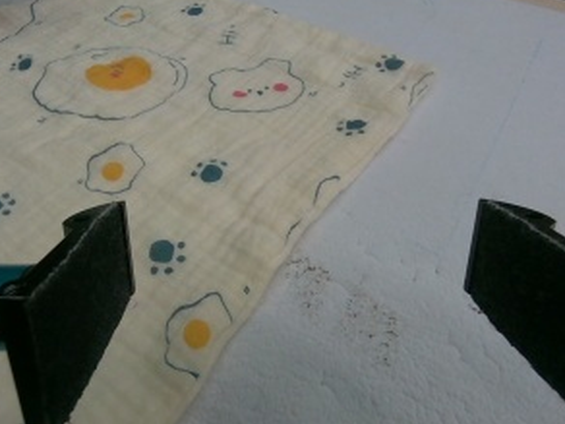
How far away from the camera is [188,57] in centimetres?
25.8

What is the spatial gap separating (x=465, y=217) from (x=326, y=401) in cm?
10.0

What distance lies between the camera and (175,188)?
19.0 centimetres

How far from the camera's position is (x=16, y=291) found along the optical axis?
0.06 meters

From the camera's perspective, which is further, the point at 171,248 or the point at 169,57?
the point at 169,57

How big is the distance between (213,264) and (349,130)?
0.337 feet

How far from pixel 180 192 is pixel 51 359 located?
0.423 feet

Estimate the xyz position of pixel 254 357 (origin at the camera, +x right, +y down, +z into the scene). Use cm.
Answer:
(-1.0, 4.9, 14.3)

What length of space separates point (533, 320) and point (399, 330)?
7.3cm

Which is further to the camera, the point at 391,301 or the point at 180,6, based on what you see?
the point at 180,6

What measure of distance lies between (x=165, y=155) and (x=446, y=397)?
15.4 centimetres

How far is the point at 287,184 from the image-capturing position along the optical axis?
19.3 cm

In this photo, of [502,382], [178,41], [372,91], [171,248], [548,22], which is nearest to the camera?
[502,382]

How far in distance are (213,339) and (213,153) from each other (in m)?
0.09

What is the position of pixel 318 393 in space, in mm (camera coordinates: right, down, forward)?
(11, 59, 137)

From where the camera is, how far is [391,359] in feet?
0.48

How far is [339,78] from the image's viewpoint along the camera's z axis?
24.9 centimetres

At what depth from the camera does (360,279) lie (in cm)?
16.4

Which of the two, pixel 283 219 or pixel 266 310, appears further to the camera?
pixel 283 219

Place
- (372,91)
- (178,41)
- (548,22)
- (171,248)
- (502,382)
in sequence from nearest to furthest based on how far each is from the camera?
(502,382)
(171,248)
(372,91)
(178,41)
(548,22)

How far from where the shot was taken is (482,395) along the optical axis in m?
0.14

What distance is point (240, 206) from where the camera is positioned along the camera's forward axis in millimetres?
185

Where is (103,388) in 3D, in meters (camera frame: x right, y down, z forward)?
(-0.058, 0.057, 0.134)
